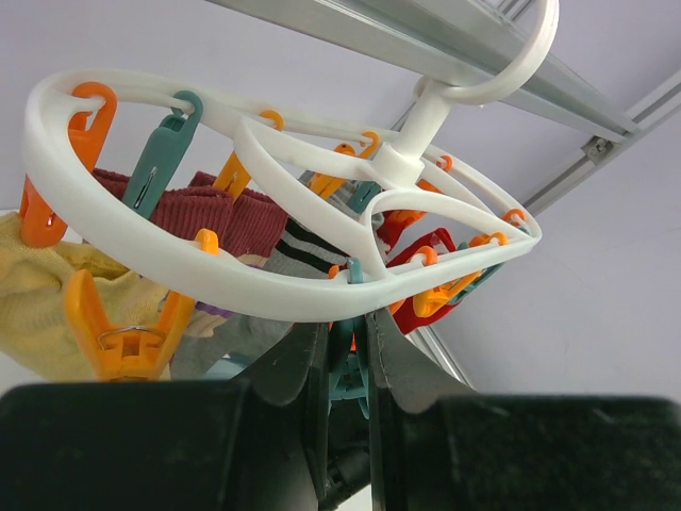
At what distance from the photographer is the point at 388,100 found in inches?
30.85

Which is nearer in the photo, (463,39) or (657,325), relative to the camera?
(463,39)

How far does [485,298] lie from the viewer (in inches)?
31.11

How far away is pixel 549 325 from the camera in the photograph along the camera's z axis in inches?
28.57

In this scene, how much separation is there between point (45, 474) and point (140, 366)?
0.106m

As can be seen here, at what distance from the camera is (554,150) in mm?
681

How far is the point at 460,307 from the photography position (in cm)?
82.6

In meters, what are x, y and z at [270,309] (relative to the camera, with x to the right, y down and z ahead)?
(-0.017, 0.012, 0.095)

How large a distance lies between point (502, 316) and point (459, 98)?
667 millimetres

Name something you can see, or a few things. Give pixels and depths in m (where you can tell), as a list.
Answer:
- hanger [255, 290]
- teal clip [349, 378]: 0.129 m

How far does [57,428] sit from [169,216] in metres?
0.194

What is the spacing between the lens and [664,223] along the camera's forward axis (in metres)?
0.603

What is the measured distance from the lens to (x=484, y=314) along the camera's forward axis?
0.797 m

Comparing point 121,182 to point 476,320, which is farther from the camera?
point 476,320

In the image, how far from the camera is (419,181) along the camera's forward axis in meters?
0.256

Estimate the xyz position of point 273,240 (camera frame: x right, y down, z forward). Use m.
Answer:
(-0.047, -0.011, 0.273)

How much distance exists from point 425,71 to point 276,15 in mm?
77

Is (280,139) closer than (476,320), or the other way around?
(280,139)
